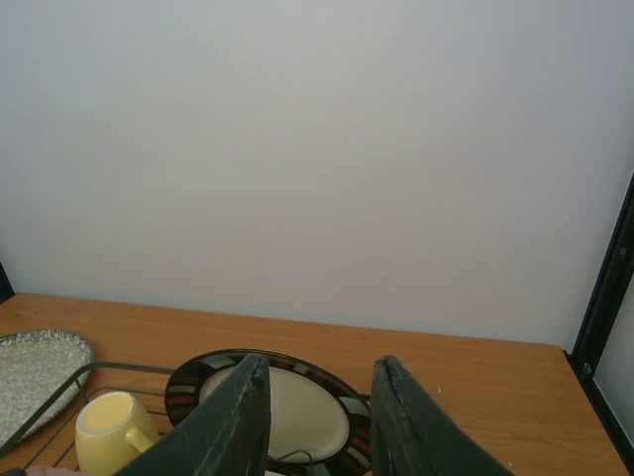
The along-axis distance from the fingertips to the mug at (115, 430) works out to 18 centimetres.
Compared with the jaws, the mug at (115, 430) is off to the left.
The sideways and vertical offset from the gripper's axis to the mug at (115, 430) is 21 centimetres to the left and 28 centimetres down.
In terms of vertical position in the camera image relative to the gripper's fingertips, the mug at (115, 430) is further down.
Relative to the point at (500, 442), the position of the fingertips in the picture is higher.
